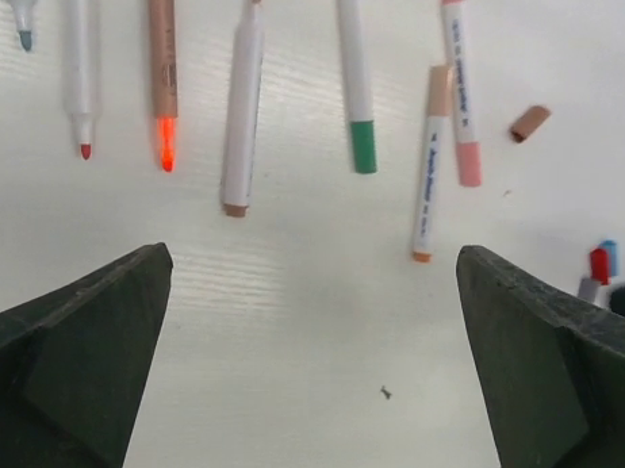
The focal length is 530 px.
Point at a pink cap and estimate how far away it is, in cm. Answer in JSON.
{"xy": [468, 162], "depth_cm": 34.0}
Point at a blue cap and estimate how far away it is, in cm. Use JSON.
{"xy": [612, 254], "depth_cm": 43.6}
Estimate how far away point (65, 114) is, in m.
0.226
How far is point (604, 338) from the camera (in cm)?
8.0
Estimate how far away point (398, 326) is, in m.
0.343
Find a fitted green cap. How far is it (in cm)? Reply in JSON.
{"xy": [363, 146], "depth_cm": 29.8}
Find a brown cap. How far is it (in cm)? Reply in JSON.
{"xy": [529, 121], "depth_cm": 36.2}
